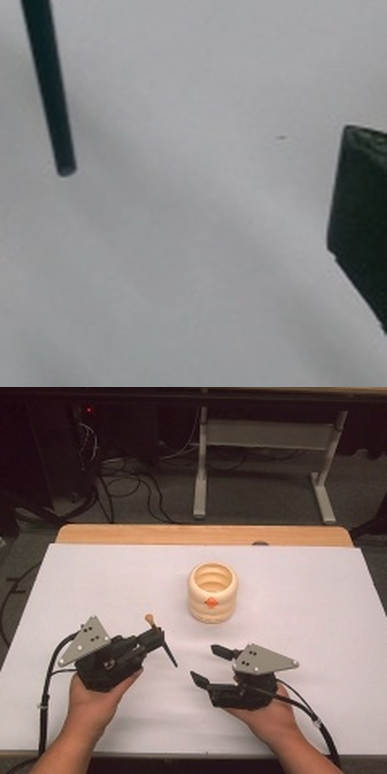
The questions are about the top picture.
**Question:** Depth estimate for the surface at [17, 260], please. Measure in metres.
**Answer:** ~0.186 metres

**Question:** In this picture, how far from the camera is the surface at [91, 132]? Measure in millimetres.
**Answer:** ~236 millimetres

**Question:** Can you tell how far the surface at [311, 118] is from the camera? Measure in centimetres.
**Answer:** ~25.1 centimetres

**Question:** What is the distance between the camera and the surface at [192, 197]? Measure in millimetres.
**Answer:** ~212 millimetres

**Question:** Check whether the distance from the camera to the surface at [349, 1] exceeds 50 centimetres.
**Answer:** No

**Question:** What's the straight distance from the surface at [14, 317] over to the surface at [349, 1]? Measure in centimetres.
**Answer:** ~26.0 centimetres

